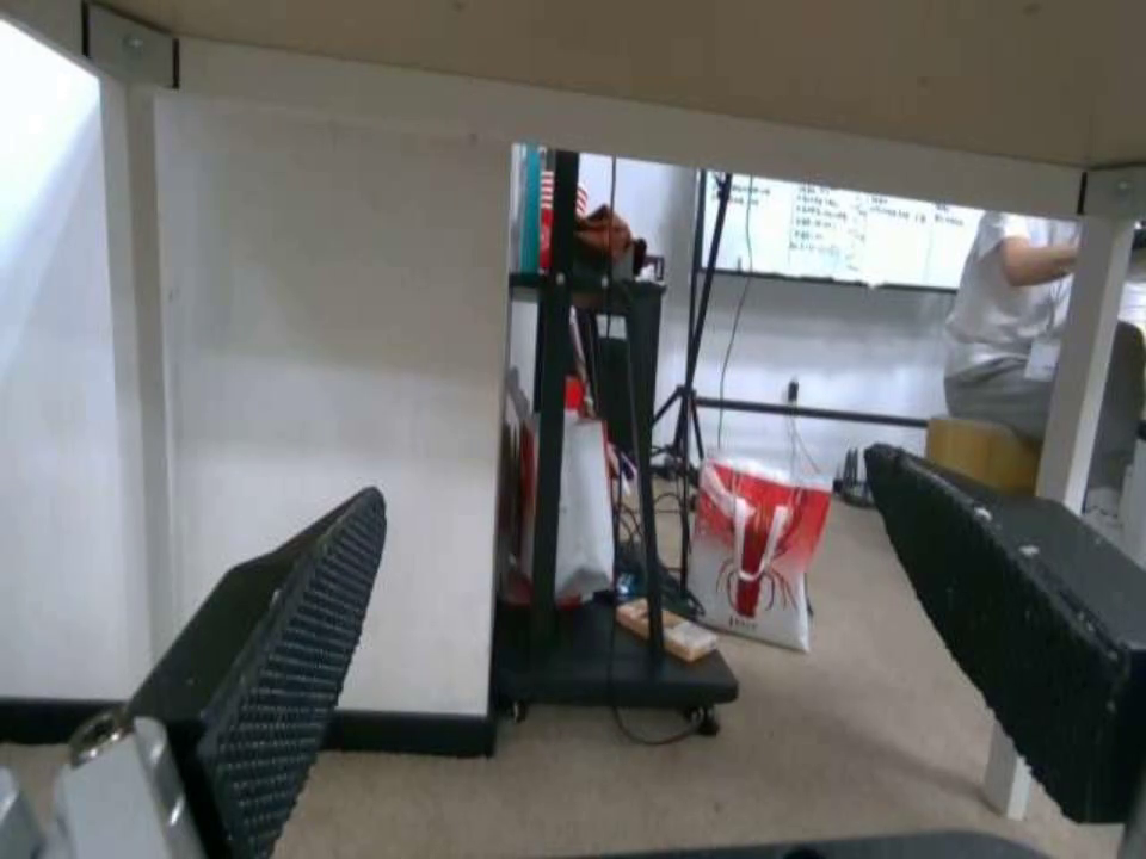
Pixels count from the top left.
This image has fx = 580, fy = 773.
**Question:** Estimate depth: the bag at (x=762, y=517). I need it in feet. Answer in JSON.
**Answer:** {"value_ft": 4.3}

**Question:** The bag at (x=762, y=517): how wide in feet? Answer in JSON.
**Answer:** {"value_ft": 0.9}

